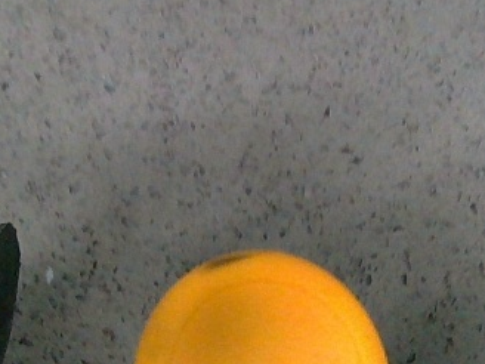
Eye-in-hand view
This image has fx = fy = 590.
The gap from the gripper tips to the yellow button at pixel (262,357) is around 2.5 centimetres.
